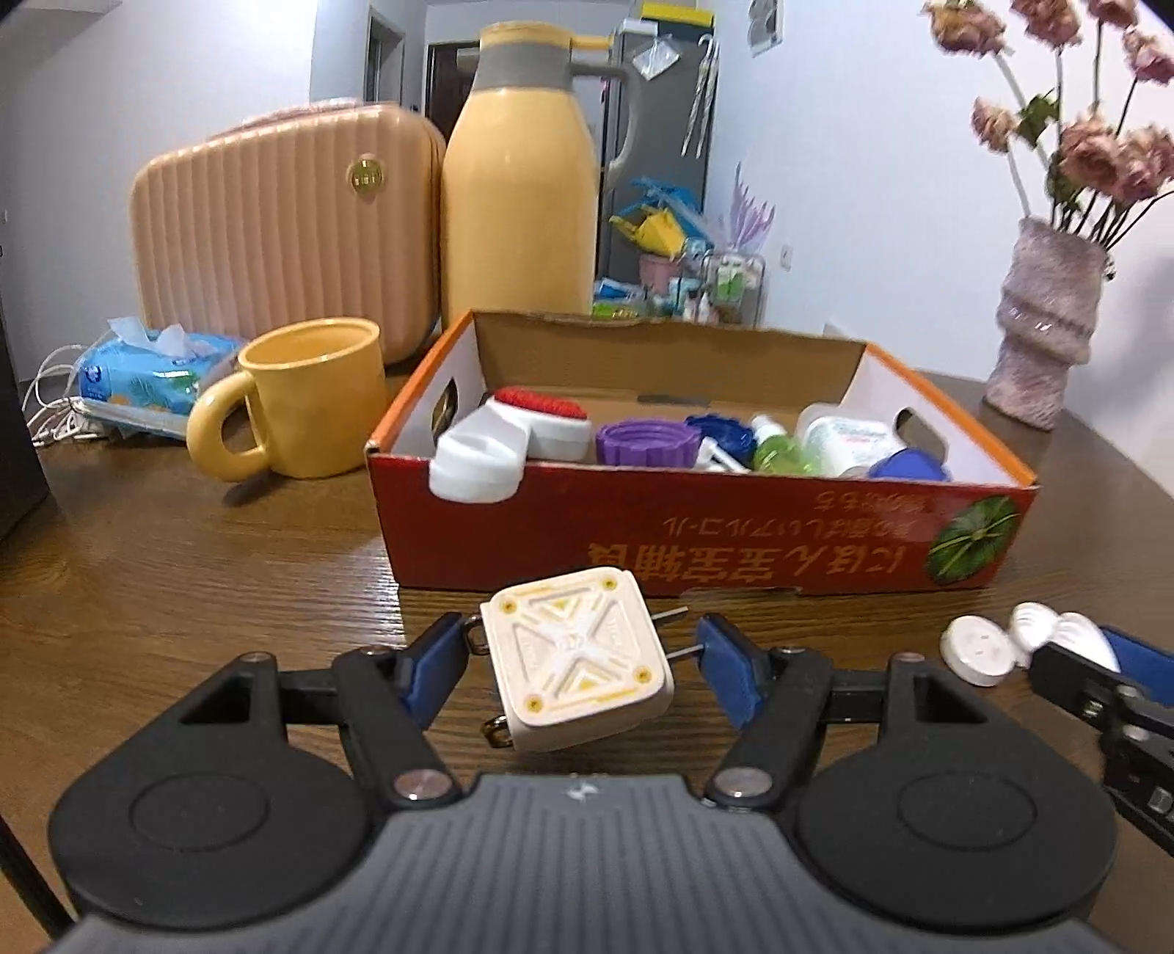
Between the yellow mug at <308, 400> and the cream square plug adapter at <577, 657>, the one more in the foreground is the cream square plug adapter.
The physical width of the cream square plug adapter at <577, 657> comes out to 4.1 cm.
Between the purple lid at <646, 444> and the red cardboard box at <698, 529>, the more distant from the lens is the purple lid.
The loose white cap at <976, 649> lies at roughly 20.6 cm from the camera.
